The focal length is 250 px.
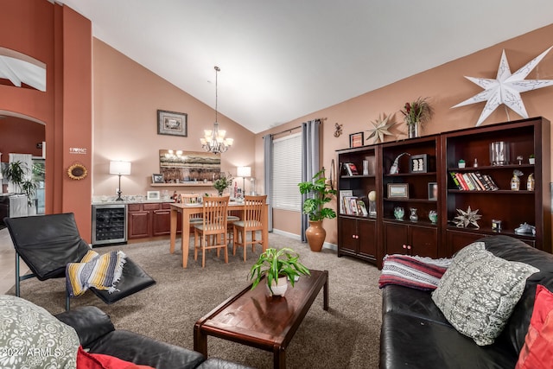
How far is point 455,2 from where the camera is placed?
7.82ft

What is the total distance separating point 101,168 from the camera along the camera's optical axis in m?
5.18

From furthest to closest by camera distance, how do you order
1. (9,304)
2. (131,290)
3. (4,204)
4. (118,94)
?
(4,204)
(118,94)
(131,290)
(9,304)

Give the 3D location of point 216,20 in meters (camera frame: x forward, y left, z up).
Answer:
(3.54, 0.84, 2.30)

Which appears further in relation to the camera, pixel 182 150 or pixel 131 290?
pixel 182 150

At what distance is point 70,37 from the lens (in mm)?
4297

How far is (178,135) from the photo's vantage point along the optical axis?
5.99 metres

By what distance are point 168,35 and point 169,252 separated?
369 centimetres

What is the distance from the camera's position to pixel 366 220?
12.0 ft

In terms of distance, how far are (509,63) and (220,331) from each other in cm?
358

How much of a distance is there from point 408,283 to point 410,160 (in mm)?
1903

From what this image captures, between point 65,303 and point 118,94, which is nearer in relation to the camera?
point 65,303

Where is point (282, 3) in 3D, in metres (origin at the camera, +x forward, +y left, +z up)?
(2.94, -0.07, 2.11)

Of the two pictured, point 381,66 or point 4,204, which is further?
point 4,204

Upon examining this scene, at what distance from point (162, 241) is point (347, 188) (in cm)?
379

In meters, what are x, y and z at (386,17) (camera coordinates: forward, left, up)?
(2.75, -1.20, 1.81)

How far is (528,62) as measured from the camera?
2.44 metres

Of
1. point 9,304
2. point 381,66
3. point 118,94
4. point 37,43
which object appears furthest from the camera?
point 118,94

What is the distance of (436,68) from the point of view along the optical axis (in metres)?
3.17

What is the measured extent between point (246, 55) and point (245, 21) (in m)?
0.69

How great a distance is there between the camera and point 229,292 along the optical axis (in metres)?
2.75

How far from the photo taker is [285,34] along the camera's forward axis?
11.0 feet

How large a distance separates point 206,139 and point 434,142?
3.41 m
